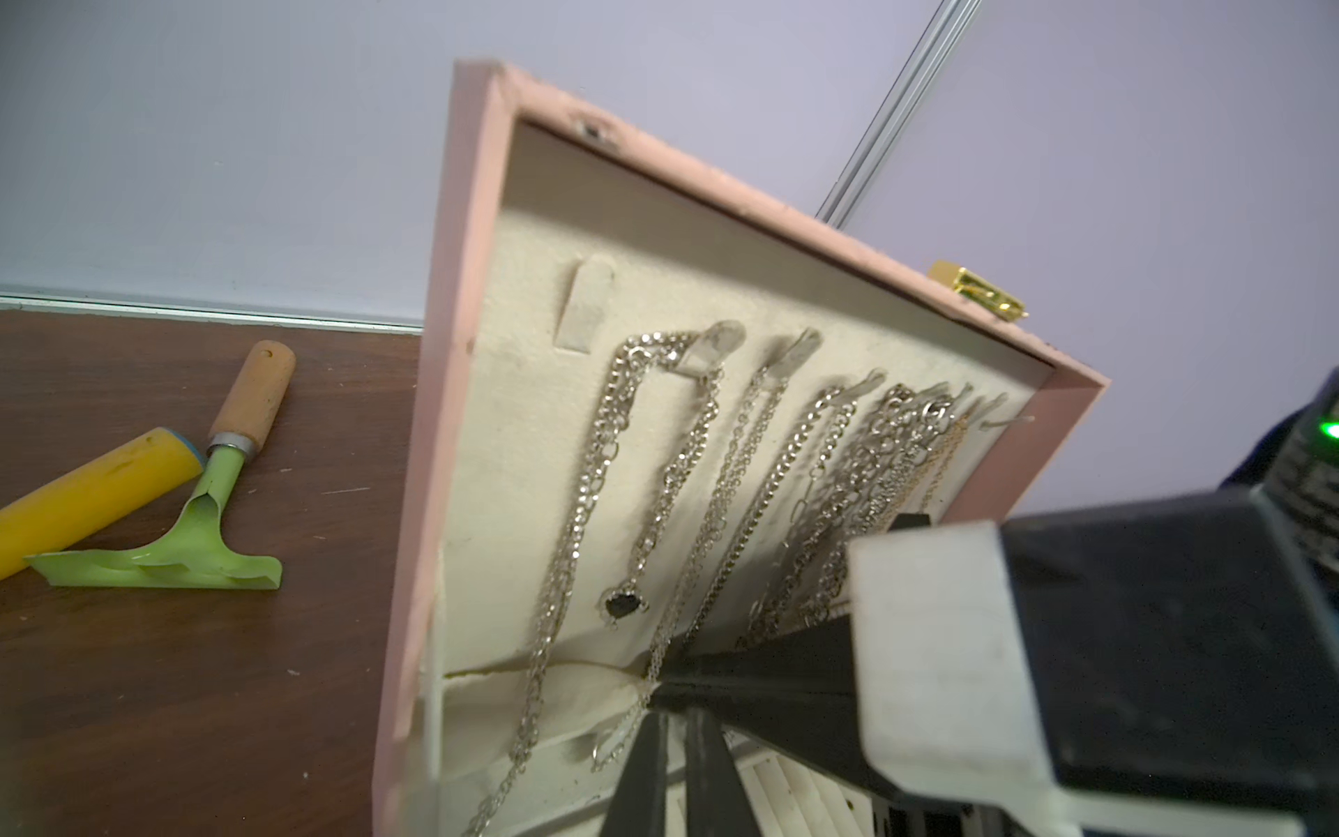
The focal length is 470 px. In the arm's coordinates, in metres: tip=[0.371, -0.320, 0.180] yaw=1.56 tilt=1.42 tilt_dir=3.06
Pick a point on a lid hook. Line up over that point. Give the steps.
Lid hook: at (797, 351)
Going straight down, the gripper lands: below the picture
Gap right in the picture ≈ 0.006 m
Gap up in the picture ≈ 0.050 m
Picture right, in the arm's axes = (cos(yaw), sin(yaw)) = (cos(1.56), sin(1.56)) = (0.011, 1.000)
Picture up, in the arm's axes = (-sin(yaw), cos(yaw)) = (-1.000, 0.011)
Move = gap right * picture right + gap up * picture up = 0.006 * (0.011, 1.000) + 0.050 * (-1.000, 0.011) = (-0.050, 0.007) m
Target = tip + move = (0.371, -0.320) + (-0.050, 0.007) = (0.321, -0.313) m
Length of the move = sqrt((-0.050)^2 + 0.007^2) = 0.050 m
Lined up before the move (within 0.02 m)? 0.050 >= 0.02, so no
